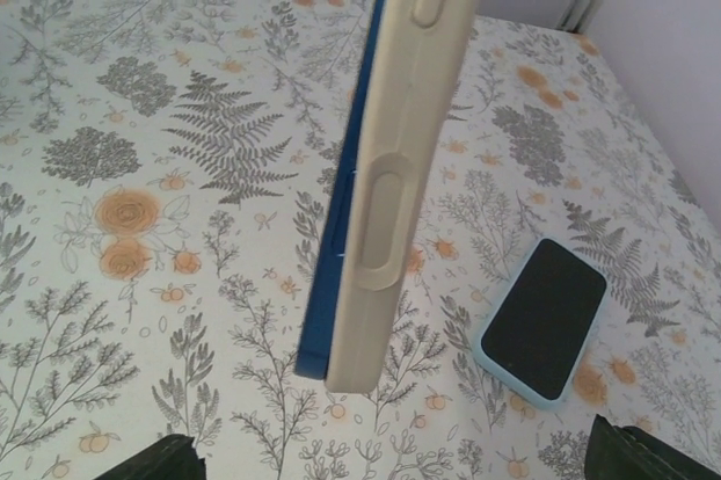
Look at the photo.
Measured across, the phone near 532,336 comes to 0.074 m.
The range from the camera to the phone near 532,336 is 0.377 m.
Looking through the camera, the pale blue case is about 0.354 m away.
